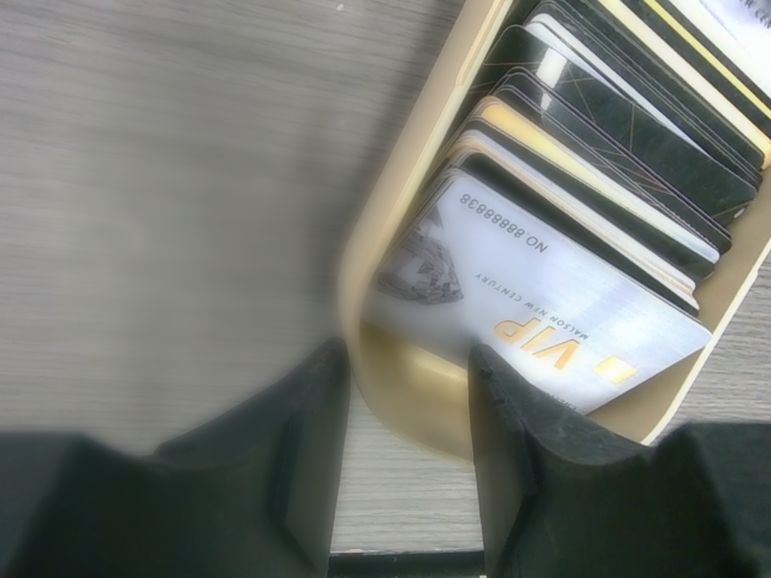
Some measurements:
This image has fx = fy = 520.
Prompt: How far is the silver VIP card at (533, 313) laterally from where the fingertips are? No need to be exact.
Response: 3 cm right

